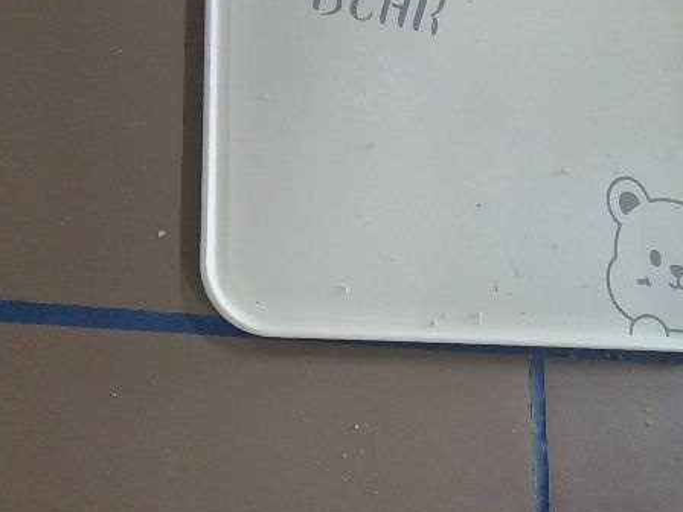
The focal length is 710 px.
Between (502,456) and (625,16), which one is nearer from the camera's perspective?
(502,456)

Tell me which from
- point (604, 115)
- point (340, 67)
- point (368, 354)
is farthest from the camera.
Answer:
point (604, 115)

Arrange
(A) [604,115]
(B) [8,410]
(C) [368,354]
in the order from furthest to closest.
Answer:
1. (A) [604,115]
2. (C) [368,354]
3. (B) [8,410]

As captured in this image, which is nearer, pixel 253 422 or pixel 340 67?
pixel 253 422

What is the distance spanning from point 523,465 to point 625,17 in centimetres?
30.6

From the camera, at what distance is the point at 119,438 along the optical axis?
12.01 inches

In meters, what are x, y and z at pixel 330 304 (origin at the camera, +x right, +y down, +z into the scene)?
(-0.006, 0.024, 0.360)

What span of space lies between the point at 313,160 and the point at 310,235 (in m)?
0.041

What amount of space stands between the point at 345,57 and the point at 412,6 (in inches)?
2.31

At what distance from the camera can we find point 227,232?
0.347 m

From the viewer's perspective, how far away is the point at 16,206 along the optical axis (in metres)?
0.310

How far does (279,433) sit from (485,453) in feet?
0.382

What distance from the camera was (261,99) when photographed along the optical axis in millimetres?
371

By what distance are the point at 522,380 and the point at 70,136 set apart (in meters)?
0.267

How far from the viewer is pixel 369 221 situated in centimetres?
38.0

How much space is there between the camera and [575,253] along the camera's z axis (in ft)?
1.416

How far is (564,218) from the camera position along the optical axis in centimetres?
43.4

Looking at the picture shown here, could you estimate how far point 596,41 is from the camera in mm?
477

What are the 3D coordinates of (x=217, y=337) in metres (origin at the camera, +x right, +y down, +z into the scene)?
(-0.059, 0.039, 0.333)

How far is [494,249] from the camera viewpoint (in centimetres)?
40.9

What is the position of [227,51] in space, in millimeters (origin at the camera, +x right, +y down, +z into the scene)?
(-58, -105, 369)

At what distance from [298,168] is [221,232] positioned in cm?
5.5

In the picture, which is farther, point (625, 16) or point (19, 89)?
point (625, 16)
